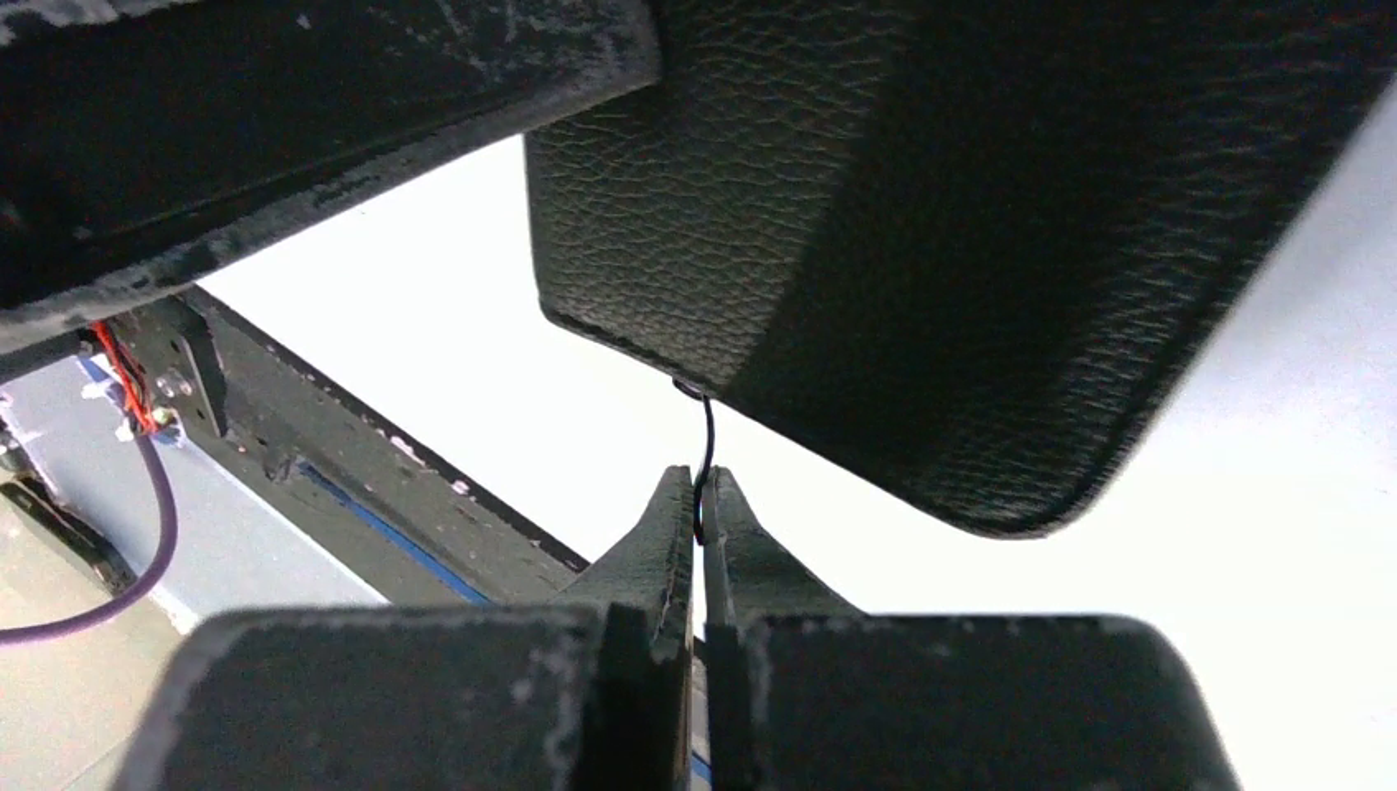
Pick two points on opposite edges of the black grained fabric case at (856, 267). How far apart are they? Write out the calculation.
True size ≈ 12.0 cm
Opposite edges: (535, 267), (1254, 269)
Size in the image = √((1254 − 535)² + (269 − 267)²) = 719 px
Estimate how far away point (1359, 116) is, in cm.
7.3
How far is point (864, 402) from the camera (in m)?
0.121
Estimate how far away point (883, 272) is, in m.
0.106
